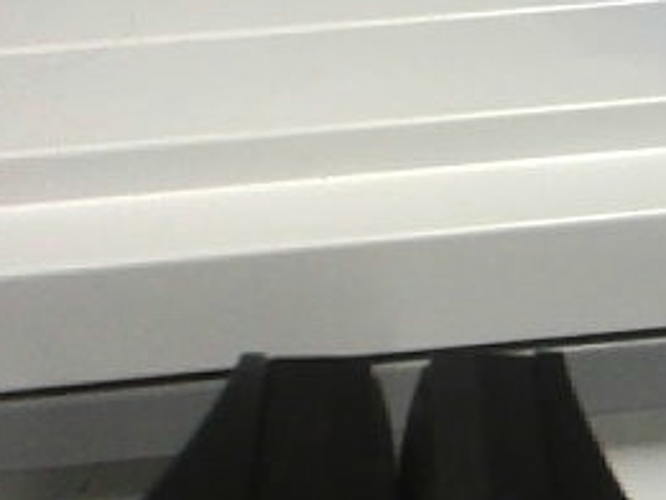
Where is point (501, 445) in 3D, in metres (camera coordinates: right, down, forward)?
(0.013, 0.015, 0.097)

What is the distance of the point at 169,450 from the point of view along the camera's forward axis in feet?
0.742

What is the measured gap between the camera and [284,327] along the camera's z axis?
0.212 meters

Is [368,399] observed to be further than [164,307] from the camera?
No

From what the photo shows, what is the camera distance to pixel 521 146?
23.0 cm

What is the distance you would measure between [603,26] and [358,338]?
100 mm

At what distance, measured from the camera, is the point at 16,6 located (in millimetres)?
311

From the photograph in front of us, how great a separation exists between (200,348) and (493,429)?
0.122m

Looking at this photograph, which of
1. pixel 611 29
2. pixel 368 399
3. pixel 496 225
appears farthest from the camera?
pixel 611 29

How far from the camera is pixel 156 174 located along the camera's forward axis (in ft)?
0.756

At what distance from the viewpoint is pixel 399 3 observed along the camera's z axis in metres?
0.291

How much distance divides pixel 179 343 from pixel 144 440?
0.021m

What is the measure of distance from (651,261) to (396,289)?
43mm

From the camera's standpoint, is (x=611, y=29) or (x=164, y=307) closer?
(x=164, y=307)

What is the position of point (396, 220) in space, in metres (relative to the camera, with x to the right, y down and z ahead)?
(0.011, -0.005, 0.212)

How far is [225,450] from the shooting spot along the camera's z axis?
0.097 m

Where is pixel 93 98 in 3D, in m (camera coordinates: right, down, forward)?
(-0.049, -0.031, 0.257)

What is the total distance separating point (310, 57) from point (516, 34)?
45 mm

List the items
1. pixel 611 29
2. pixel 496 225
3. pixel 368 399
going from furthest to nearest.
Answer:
pixel 611 29 > pixel 496 225 > pixel 368 399

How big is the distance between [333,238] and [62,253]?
0.046 meters

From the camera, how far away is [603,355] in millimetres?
220

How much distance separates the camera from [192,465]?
0.094 metres
